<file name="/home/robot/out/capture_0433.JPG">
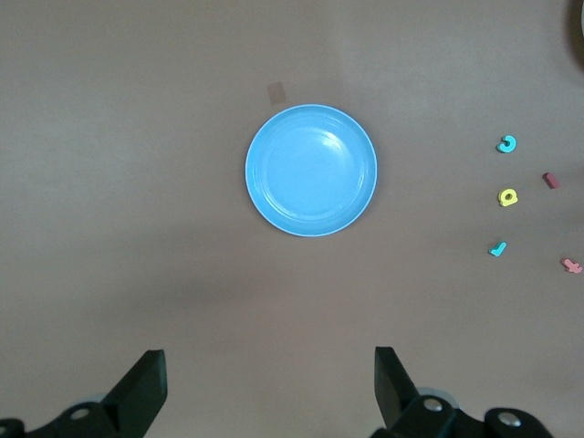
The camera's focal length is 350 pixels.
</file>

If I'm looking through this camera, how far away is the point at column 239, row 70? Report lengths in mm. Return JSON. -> {"estimate_mm": 525}
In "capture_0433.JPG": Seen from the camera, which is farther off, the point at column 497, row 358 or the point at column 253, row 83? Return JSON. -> {"estimate": "point at column 497, row 358"}
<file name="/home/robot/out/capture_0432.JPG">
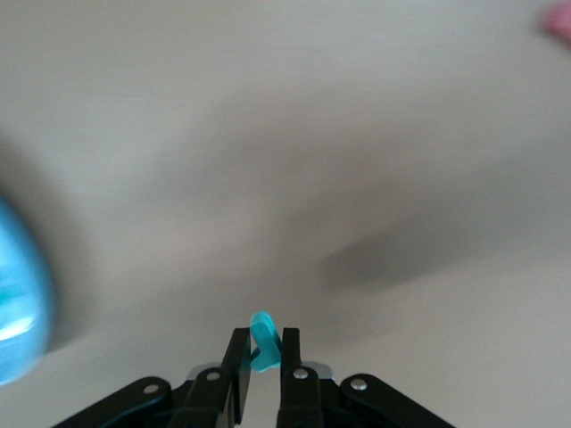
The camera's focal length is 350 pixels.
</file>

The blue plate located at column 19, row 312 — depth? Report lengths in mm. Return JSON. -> {"estimate_mm": 232}
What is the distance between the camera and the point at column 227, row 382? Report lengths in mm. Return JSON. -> {"estimate_mm": 114}
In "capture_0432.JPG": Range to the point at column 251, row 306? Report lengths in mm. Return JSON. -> {"estimate_mm": 212}
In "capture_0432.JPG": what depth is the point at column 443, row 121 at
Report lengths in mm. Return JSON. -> {"estimate_mm": 153}
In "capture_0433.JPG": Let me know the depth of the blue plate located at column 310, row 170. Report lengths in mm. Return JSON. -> {"estimate_mm": 546}
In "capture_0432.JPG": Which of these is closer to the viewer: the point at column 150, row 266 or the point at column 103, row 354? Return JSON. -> {"estimate": "point at column 150, row 266"}
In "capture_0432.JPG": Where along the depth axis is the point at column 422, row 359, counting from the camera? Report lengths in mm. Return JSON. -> {"estimate_mm": 209}
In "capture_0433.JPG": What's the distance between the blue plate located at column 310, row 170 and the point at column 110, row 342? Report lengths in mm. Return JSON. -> {"estimate_mm": 456}
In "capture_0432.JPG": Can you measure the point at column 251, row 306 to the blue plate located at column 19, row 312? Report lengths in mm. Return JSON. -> {"estimate_mm": 161}
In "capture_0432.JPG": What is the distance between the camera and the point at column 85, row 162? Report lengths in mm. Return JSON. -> {"estimate_mm": 188}
